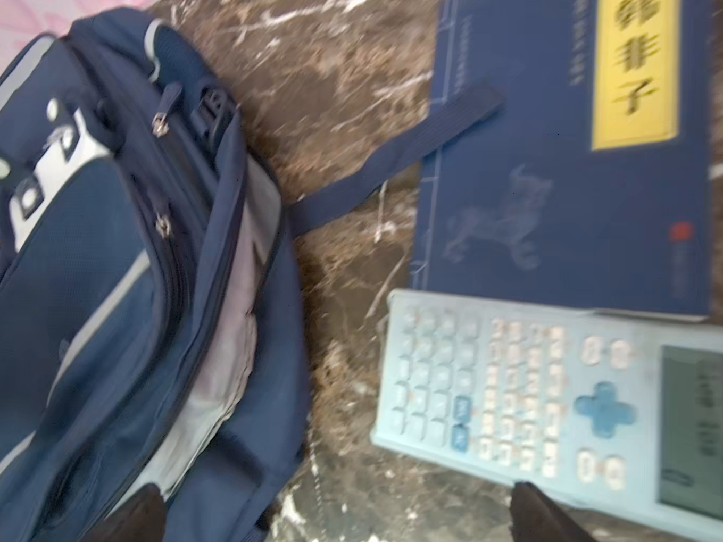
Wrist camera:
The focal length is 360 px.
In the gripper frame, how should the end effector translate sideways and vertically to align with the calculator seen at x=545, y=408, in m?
It's 0.099 metres to the right and 0.039 metres down.
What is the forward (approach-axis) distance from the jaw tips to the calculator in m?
Still 0.057 metres.
